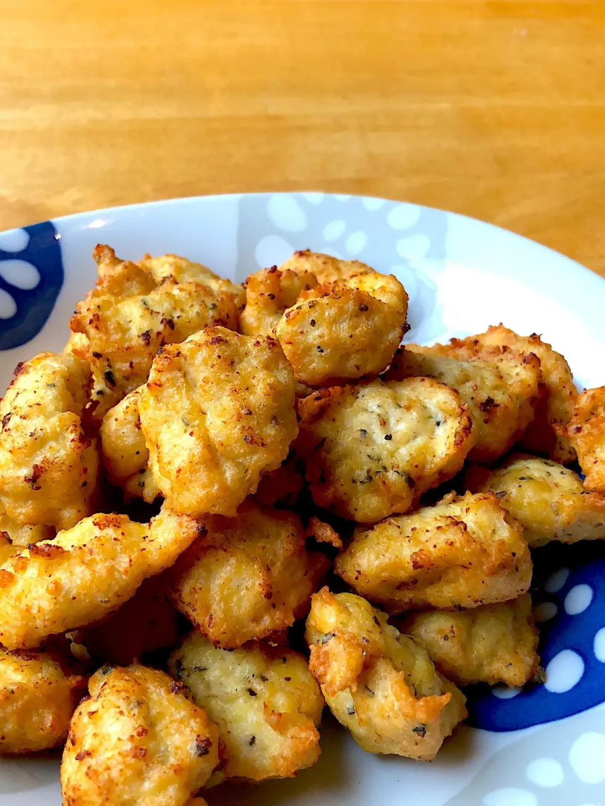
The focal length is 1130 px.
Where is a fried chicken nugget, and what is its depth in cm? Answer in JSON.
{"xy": [440, 557], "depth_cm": 27.3}
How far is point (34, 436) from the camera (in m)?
0.283
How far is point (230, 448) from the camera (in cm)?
26.8
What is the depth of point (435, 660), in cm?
28.4
